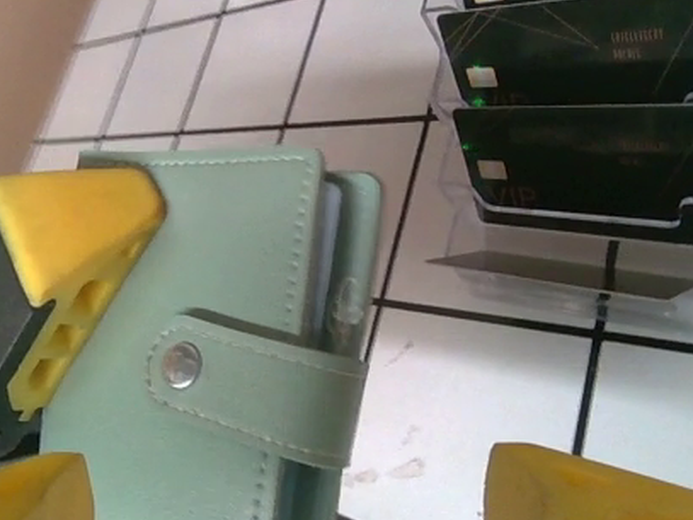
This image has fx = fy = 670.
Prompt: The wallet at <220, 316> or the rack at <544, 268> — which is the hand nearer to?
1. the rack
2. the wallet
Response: 2. the wallet

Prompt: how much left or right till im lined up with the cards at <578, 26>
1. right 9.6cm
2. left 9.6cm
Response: 1. right 9.6cm

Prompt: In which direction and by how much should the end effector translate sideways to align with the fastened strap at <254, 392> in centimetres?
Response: left 0.5cm

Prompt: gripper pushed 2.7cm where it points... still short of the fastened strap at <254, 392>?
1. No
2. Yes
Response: 2. Yes

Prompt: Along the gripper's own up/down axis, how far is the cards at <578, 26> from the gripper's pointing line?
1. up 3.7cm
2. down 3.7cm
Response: 1. up 3.7cm

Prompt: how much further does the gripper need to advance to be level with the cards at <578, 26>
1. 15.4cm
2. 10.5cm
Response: 1. 15.4cm

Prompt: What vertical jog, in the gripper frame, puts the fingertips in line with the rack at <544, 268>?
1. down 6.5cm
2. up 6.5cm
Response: 1. down 6.5cm

